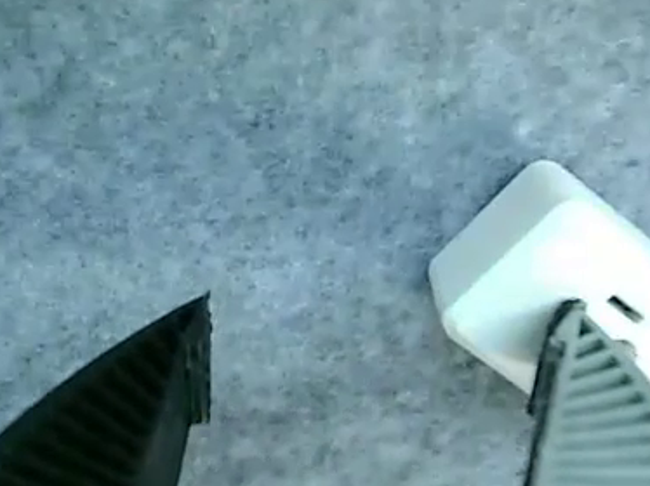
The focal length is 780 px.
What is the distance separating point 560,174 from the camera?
138 millimetres

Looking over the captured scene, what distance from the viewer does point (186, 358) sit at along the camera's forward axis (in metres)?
0.120

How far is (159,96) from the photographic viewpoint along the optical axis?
5.43 inches

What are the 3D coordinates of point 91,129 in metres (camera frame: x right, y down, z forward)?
(-0.043, -0.021, 0.140)

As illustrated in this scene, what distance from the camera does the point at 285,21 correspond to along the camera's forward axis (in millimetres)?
134

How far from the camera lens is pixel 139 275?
0.496 ft

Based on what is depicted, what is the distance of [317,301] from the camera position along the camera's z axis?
0.512ft

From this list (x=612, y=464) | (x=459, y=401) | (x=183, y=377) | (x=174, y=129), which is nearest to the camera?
(x=612, y=464)

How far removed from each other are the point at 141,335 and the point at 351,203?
49 mm

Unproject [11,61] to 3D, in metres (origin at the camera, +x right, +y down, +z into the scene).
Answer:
(-0.055, -0.032, 0.134)

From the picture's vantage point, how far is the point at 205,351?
127 mm

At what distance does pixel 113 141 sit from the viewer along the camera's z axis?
0.141 metres

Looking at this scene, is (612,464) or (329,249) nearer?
(612,464)

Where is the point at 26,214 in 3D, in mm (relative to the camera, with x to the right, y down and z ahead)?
(-57, -5, 145)

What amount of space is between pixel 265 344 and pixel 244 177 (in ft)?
0.117

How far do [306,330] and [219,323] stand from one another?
0.057ft

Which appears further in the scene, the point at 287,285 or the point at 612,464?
the point at 287,285

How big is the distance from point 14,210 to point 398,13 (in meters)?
0.079

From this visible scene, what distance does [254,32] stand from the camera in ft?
0.442

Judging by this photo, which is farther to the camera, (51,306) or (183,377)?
(51,306)

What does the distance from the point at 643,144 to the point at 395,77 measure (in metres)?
0.047

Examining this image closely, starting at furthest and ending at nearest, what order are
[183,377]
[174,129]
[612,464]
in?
[174,129]
[183,377]
[612,464]

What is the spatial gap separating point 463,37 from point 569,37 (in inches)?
0.71
